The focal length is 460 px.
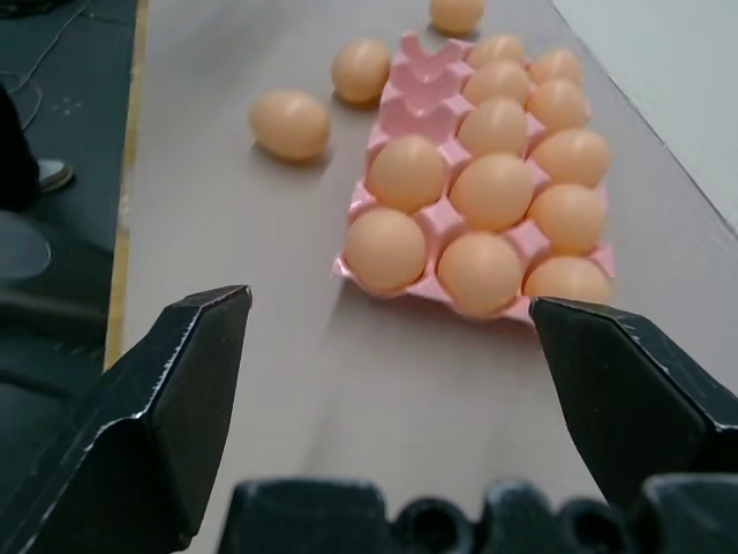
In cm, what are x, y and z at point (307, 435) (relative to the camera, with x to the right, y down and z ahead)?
(-2.4, 6.8, 19.4)

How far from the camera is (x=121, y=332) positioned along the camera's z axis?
0.693ft

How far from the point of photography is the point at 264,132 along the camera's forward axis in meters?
0.268

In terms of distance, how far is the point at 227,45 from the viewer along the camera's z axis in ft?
1.170

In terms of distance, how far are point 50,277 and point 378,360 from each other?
31.2 centimetres

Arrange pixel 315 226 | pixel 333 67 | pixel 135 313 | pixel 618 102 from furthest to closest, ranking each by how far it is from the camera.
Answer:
1. pixel 618 102
2. pixel 333 67
3. pixel 315 226
4. pixel 135 313

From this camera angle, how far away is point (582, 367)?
0.271 ft

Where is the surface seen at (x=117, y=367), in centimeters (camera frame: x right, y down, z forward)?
(-3.4, 1.3, 6.2)

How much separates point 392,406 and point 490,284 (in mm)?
71

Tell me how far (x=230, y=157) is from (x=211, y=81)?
0.274ft

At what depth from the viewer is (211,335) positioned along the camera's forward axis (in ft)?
0.247

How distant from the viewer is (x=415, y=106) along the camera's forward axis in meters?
0.313

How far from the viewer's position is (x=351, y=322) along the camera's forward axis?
9.04 inches

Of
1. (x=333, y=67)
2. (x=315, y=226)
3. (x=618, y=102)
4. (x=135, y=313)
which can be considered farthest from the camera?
(x=618, y=102)

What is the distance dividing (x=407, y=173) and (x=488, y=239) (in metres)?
0.054

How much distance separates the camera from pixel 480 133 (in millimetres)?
262

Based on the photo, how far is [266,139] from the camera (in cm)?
26.9

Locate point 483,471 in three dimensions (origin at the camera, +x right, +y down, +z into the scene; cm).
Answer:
(5.1, 8.3, 19.3)

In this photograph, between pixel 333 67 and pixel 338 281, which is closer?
pixel 338 281

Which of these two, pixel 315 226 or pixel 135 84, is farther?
pixel 135 84

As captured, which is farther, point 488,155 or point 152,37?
point 152,37

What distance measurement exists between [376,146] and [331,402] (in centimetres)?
14.4

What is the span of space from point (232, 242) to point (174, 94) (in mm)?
140
